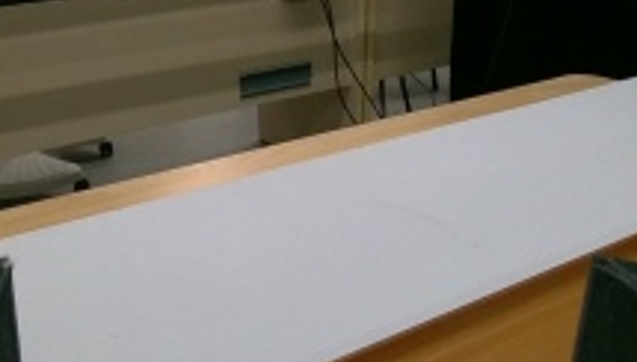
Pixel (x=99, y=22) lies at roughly 1.3m from the camera.
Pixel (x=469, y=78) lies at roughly 1.6m from the camera.
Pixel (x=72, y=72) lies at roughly 1.3m from the camera.
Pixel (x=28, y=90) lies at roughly 1.3m from the camera.
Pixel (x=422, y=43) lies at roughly 1.8m from the camera.
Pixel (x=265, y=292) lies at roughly 0.3m from the camera.
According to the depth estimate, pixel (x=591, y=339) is 0.1m from the camera.
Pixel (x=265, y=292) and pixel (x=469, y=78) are 1.4m apart.
